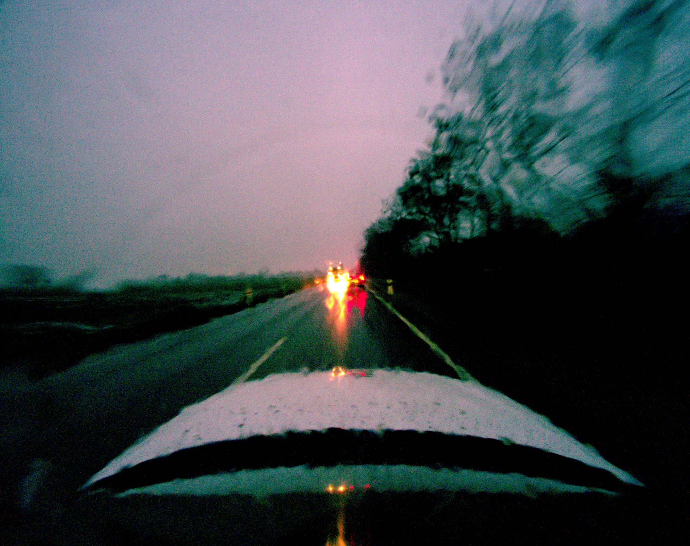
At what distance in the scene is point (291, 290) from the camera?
27.5m

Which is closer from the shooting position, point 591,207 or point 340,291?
point 591,207

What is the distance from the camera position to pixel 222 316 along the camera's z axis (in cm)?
1023

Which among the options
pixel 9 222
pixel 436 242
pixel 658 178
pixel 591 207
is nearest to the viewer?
pixel 9 222

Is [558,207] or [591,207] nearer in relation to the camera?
[558,207]

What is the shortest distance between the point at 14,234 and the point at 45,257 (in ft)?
2.74

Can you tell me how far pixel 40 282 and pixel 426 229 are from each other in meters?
23.1

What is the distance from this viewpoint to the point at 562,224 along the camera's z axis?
10863 mm

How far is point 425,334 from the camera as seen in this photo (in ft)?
20.3

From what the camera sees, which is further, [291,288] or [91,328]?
[291,288]

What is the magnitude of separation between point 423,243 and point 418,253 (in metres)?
4.90

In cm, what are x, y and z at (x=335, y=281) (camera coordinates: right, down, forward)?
(-328, 222, 5668)

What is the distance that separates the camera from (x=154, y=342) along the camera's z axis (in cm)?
661

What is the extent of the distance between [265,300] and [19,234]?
11.2 metres

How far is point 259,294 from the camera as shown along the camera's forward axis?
61.1 ft

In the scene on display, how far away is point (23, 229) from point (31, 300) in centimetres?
198

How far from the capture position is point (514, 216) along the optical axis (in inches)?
517

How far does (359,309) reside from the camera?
22.8m

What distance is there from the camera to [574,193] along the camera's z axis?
39.5ft

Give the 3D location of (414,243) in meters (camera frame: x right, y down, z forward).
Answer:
(8.32, -3.60, 33.37)

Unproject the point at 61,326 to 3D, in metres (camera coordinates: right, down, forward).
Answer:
(-19.52, 3.68, 17.48)

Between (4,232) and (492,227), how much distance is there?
17453 mm

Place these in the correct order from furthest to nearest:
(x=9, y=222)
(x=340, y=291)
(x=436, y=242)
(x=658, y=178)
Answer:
1. (x=436, y=242)
2. (x=340, y=291)
3. (x=658, y=178)
4. (x=9, y=222)
